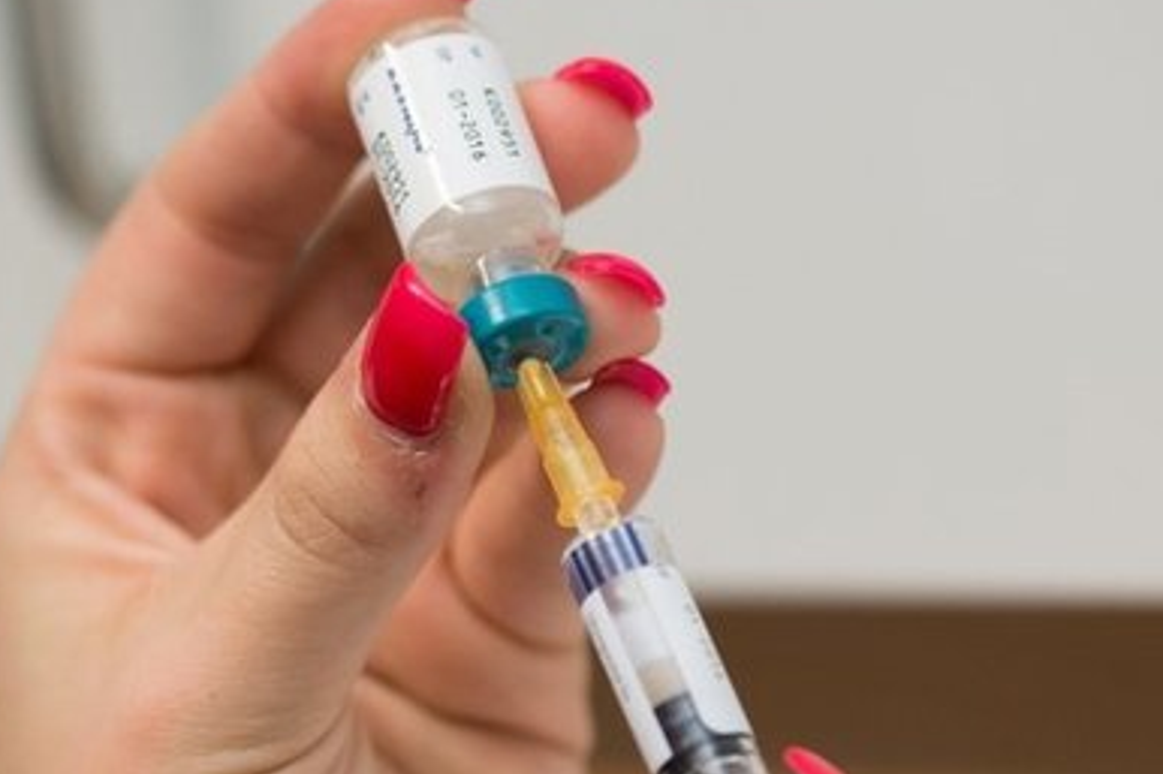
Let me know the length of the glass vial seen at x=468, y=191.
a. 4.0 cm
b. 8.4 cm
=> a.
Could you tell me whether the vial label seen at x=441, y=127 would fit into a gap 3 cm wide?
a. No
b. Yes
=> b.
the glass vial seen at x=468, y=191 how wide
=> 1.8 cm
How far should the jaws open to grab the teal vial cap?
=> 1.2 cm
